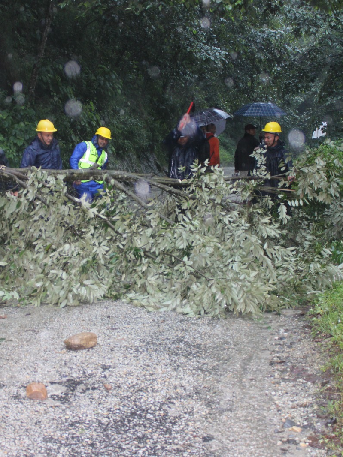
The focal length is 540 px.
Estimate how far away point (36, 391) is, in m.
3.227
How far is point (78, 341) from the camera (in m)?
3.965
